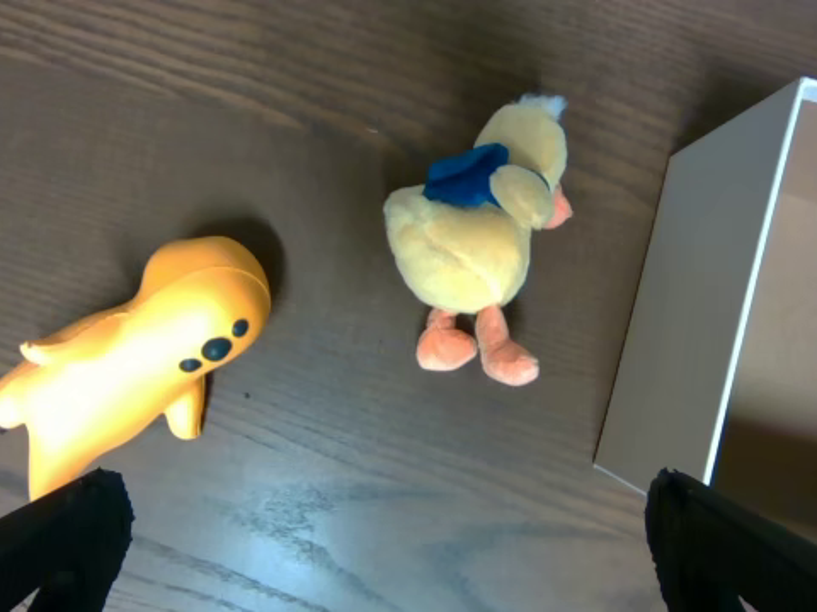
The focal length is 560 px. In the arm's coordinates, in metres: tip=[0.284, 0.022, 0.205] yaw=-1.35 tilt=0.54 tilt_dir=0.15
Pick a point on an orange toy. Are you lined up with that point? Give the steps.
Orange toy: at (111, 374)
Going straight down, the gripper lands at: (364, 399)
Gap right in the picture ≈ -0.113 m
Gap up in the picture ≈ 0.016 m
Picture right, in the arm's axes = (cos(yaw), sin(yaw)) = (cos(-1.35), sin(-1.35)) = (0.219, -0.976)
Picture up, in the arm's axes = (-sin(yaw), cos(yaw)) = (0.976, 0.219)
Move = gap right · picture right + gap up · picture up = -0.113 · (0.219, -0.976) + 0.016 · (0.976, 0.219) = (-0.009, 0.114) m
New position = tip + move = (0.284, 0.022) + (-0.009, 0.114) = (0.275, 0.136) m
Distance to move = √((-0.009)² + 0.114²) = 0.114 m
Lined up (within 0.02 m)? 0.114 ≥ 0.02, so no
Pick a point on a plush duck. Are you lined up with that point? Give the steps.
Plush duck: at (463, 220)
Going straight down, the gripper lands at: (364, 399)
Gap right in the picture ≈ 0.045 m
Gap up in the picture ≈ 0.087 m
Picture right, in the arm's axes = (cos(yaw), sin(yaw)) = (cos(-1.35), sin(-1.35)) = (0.219, -0.976)
Picture up, in the arm's axes = (-sin(yaw), cos(yaw)) = (0.976, 0.219)
Move = gap right · picture right + gap up · picture up = 0.045 · (0.219, -0.976) + 0.087 · (0.976, 0.219) = (0.095, -0.025) m
New position = tip + move = (0.284, 0.022) + (0.095, -0.025) = (0.379, -0.003) m
Distance to move = √(0.095² + (-0.025)²) = 0.098 m
Lined up (within 0.02 m)? 0.098 ≥ 0.02, so no
